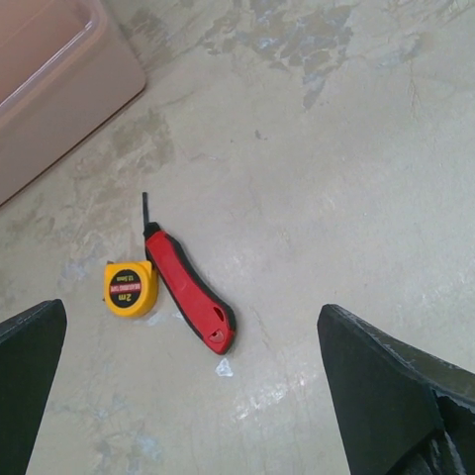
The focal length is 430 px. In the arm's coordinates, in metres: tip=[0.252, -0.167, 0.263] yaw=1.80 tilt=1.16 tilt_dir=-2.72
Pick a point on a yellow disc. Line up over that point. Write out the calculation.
Yellow disc: at (129, 276)
Going straight down, the gripper lands at: (323, 342)
Offset right in the image ≈ -0.189 m
Offset up in the image ≈ 0.069 m
Image right, in the arm's axes = (cos(yaw), sin(yaw)) = (cos(1.80), sin(1.80)) = (-0.227, 0.974)
Image up, in the arm's axes = (-sin(yaw), cos(yaw)) = (-0.974, -0.227)
Move = offset right * image right + offset up * image up = -0.189 * (-0.227, 0.974) + 0.069 * (-0.974, -0.227) = (-0.024, -0.200) m
Target = tip + move = (0.252, -0.167) + (-0.024, -0.200) = (0.228, -0.367) m
Length of the move = sqrt((-0.024)^2 + (-0.200)^2) = 0.201 m
Already lined up (within 0.02 m)? 0.201 >= 0.02, so no
